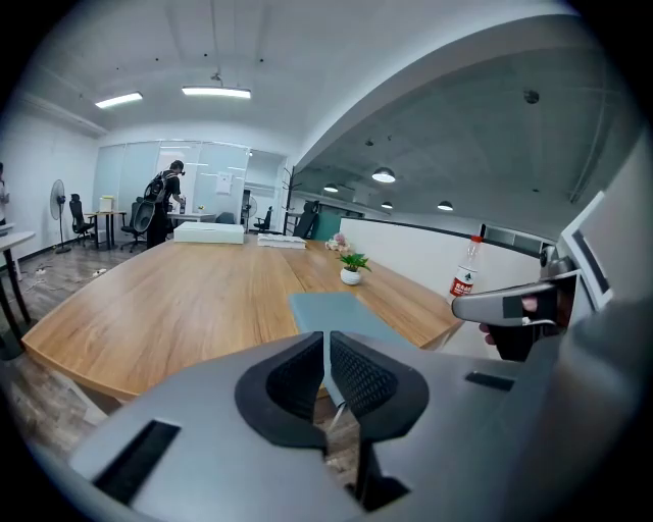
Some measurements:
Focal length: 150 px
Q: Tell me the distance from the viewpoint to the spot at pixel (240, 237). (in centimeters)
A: 65.3 cm
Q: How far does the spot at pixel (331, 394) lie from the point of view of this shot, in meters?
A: 0.132 m
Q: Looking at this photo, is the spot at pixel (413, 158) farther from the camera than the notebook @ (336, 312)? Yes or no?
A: yes
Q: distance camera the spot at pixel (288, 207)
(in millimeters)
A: 2517 mm
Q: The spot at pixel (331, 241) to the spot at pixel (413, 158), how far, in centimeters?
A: 403.2 cm
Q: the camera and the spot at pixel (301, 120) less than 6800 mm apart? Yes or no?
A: yes
